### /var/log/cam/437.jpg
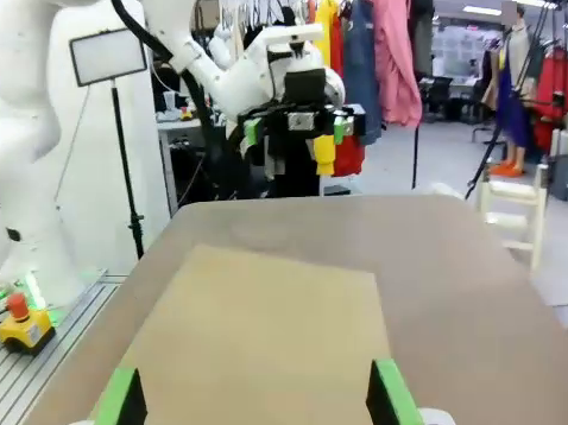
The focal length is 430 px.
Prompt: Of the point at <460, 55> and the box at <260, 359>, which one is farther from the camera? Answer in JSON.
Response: {"estimate": "point at <460, 55>"}

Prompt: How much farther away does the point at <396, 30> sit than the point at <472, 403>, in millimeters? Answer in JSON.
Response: {"estimate_mm": 1432}

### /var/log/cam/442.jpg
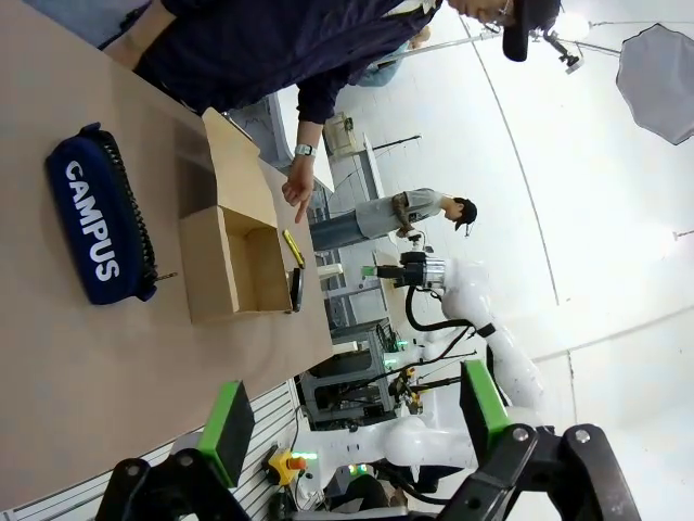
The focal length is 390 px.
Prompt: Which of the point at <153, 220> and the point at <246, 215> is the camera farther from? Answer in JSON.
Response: {"estimate": "point at <246, 215>"}

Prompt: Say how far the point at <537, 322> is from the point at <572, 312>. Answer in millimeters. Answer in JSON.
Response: {"estimate_mm": 408}

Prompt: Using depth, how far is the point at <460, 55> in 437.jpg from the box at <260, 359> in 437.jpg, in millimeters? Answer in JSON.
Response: {"estimate_mm": 5961}

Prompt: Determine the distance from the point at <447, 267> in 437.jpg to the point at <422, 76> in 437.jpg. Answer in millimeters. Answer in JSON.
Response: {"estimate_mm": 1563}

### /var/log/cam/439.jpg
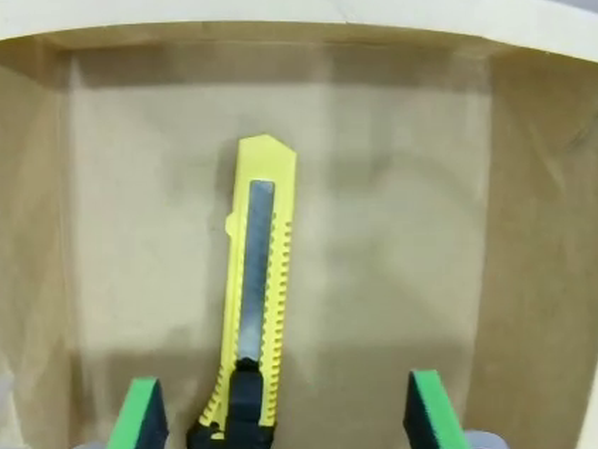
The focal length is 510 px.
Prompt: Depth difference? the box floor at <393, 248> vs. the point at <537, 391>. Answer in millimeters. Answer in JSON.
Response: {"estimate_mm": 40}

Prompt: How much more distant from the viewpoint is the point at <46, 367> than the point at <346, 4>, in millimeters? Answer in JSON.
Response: {"estimate_mm": 50}

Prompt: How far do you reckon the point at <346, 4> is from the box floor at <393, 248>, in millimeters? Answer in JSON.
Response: {"estimate_mm": 121}

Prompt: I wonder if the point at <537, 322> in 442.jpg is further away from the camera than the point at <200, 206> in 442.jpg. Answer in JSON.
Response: {"estimate": true}

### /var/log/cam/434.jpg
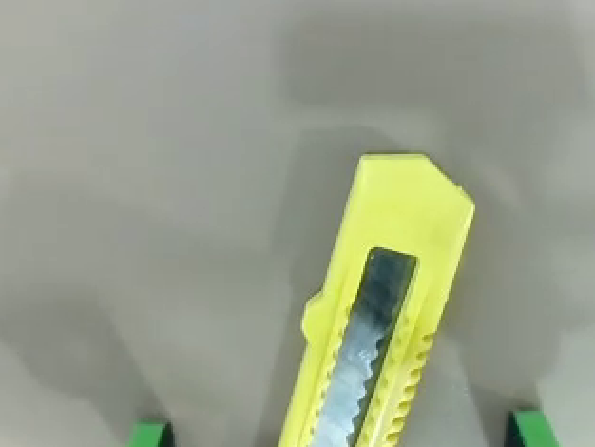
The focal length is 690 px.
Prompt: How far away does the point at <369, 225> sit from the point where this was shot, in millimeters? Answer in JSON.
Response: {"estimate_mm": 122}

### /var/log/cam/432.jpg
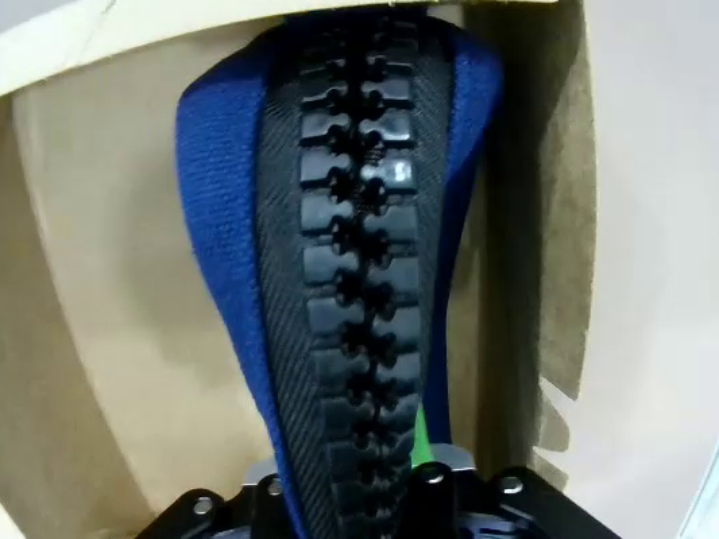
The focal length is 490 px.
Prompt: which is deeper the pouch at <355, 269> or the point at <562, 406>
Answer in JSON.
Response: {"estimate": "point at <562, 406>"}

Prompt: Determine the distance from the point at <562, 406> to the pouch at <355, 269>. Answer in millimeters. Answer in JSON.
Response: {"estimate_mm": 92}

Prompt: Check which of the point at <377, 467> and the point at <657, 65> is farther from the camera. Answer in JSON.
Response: {"estimate": "point at <657, 65>"}

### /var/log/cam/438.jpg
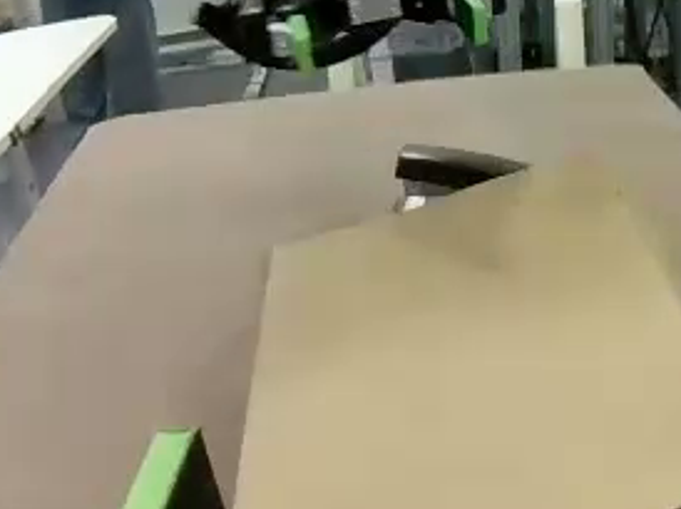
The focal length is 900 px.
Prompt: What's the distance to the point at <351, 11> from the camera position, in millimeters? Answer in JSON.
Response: {"estimate_mm": 508}

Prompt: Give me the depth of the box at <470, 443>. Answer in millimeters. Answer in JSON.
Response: {"estimate_mm": 333}

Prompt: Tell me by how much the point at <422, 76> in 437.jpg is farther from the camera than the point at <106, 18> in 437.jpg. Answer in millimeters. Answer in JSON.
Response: {"estimate_mm": 716}

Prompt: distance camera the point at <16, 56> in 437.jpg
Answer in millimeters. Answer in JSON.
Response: {"estimate_mm": 623}

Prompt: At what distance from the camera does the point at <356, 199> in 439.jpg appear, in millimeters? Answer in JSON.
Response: {"estimate_mm": 208}

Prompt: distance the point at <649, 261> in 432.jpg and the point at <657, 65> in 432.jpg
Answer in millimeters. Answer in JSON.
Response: {"estimate_mm": 84}

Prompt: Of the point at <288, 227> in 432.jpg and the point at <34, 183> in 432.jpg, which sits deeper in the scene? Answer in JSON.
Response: {"estimate": "point at <34, 183> in 432.jpg"}

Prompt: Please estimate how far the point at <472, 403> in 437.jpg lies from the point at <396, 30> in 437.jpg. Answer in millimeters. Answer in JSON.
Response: {"estimate_mm": 1773}

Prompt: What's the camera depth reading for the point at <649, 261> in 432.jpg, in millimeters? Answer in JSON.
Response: {"estimate_mm": 190}

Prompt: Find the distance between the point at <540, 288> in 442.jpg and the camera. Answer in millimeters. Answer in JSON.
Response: {"estimate_mm": 3858}

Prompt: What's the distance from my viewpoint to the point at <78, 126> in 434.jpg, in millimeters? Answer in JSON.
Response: {"estimate_mm": 125}

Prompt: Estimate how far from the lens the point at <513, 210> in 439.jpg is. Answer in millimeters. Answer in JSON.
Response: {"estimate_mm": 197}

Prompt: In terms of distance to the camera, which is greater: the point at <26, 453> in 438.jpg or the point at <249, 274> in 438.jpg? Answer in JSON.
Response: {"estimate": "point at <249, 274> in 438.jpg"}

